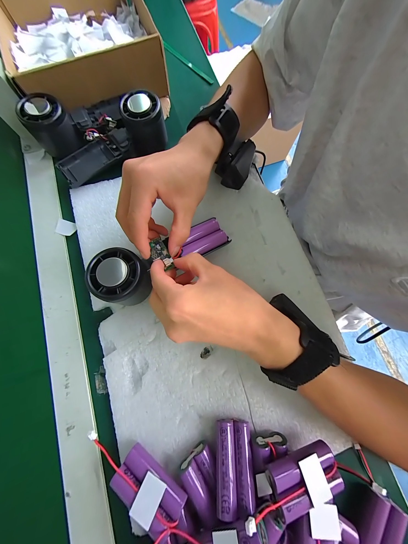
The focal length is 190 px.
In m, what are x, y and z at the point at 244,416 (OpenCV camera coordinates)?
(0.044, 0.160, 0.208)

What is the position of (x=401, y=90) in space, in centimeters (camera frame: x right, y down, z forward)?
(15.5, -14.1, 14.7)

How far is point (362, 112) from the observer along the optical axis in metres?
0.18

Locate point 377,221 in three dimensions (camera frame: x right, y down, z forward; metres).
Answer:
(0.186, -0.054, 0.202)

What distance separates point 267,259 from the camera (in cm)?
25.1

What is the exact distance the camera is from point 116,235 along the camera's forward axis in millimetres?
251

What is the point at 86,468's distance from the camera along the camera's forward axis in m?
0.20

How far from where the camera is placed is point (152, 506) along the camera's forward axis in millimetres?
164

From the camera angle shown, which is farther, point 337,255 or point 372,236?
point 337,255

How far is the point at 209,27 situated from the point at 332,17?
1.33m

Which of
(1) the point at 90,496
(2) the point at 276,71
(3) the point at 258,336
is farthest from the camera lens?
(2) the point at 276,71

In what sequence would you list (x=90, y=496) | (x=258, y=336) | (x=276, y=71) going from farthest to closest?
1. (x=276, y=71)
2. (x=90, y=496)
3. (x=258, y=336)

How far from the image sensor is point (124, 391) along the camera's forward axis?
8.29 inches

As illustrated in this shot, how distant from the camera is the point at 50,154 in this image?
0.933 ft

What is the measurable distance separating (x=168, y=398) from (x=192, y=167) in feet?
0.81

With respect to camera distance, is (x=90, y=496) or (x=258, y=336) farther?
(x=90, y=496)

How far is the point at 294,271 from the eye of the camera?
0.25 m

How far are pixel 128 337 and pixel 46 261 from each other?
0.514 ft

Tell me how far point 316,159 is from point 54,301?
15.91 inches

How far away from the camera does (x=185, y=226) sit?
0.636 feet

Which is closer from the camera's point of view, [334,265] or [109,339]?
[109,339]

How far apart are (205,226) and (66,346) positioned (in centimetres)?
22.6

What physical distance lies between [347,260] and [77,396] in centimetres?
37.0
